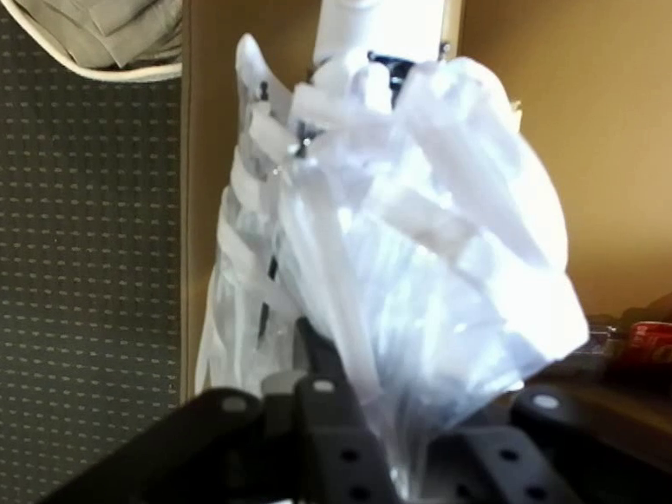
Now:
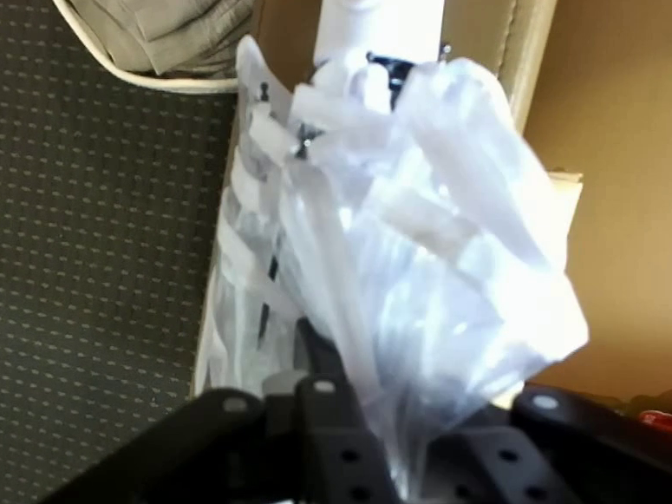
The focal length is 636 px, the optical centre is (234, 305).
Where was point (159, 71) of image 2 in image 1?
[121, 64]
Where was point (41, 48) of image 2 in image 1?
[6, 58]
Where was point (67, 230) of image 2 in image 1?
[60, 234]
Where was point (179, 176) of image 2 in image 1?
[161, 164]
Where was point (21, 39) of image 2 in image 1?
out of view
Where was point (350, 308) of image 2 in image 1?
moved
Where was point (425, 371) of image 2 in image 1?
moved
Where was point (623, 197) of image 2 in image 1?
[587, 116]
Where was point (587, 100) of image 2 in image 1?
[538, 26]
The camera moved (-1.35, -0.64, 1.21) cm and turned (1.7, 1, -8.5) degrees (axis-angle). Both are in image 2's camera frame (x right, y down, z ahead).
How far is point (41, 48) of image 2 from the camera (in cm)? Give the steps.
Match in image 1: (6, 58)
Lens distortion: small
Corrected for the turn = (6, 58) rotated by (-1.7, -1, 8.5) degrees = (34, 47)
Disparity in x = 34 − 41 = -7 px, too small to triangulate
Depth by eye ≈ 99.4 cm
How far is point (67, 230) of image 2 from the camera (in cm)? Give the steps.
Match in image 1: (60, 234)
Lens distortion: small
Corrected for the turn = (60, 234) rotated by (-1.7, -1, 8.5) degrees = (60, 227)
Disparity in x = 60 − 67 = -7 px, too small to triangulate
Depth by eye ≈ 103.8 cm
